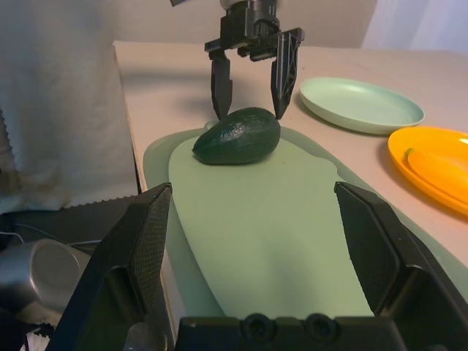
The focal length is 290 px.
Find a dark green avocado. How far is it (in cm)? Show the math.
Location: (243, 138)
Edges: (208, 163), (274, 116)
Span in pixels = √((274 - 208)² + (163 - 116)²) = 81 px
Actual span ≈ 8.6 cm
Distance = focal length × actual span / span in pixels = 290 × 8.6 / 81 = 30.8 cm
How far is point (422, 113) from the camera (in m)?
0.422
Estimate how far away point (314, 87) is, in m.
0.501
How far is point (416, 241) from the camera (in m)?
0.084
